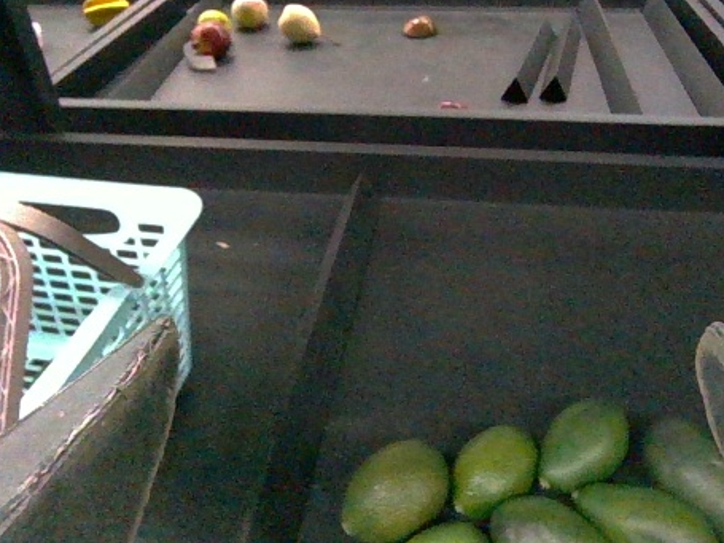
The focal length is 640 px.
**Question:** How far must you still advance to be level with the divider seen at (x=274, y=531) (cm)? A rough figure will do.
**Answer:** Close to 20 cm.

**Question:** The divider seen at (x=274, y=531) is on the left or the right of the end effector?
**Answer:** From what I can see, left.

**Question:** In the end effector's frame, what's the up/down move from the current aim to the divider seen at (x=274, y=531) (cm)? A rough figure will do.
**Answer:** 37 cm down in the wrist view.

